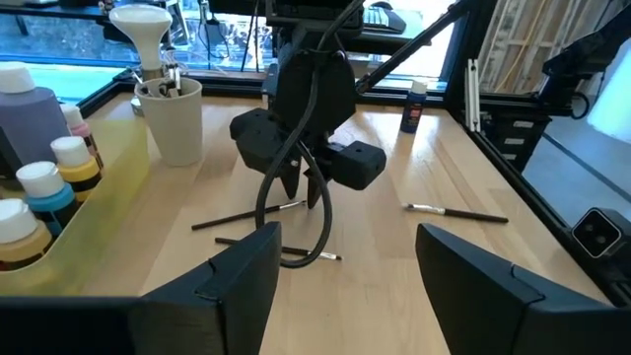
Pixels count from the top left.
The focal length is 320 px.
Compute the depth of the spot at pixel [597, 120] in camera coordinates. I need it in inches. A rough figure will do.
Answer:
108 in
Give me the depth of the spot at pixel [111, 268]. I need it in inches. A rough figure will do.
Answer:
12 in
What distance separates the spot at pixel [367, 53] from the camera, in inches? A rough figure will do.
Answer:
41 in
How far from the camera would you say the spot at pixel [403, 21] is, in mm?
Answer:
1164 mm
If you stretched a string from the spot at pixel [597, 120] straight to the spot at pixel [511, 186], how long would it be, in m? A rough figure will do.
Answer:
3.17 m
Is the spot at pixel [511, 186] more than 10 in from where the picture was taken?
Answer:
yes
